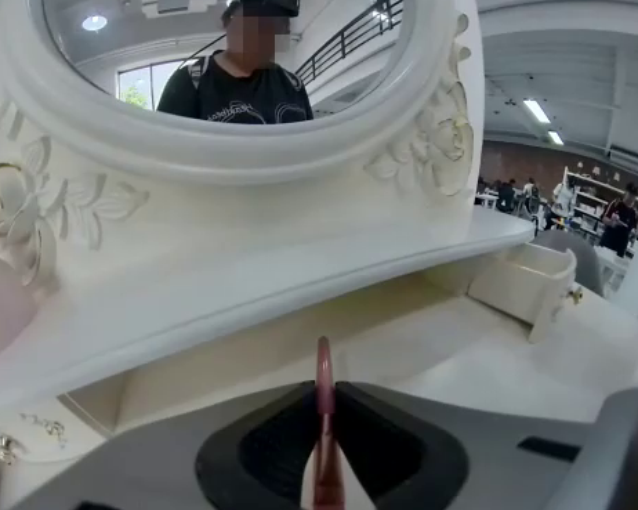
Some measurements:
The estimated depth of point (260, 358) from the camera is 17.2 centimeters.
The range from the camera to point (423, 373) is 14.7 centimeters.
Point (147, 184) lies at roughly 14.2 centimeters from the camera.
The distance from the camera to point (392, 205) is 26.4 centimeters.
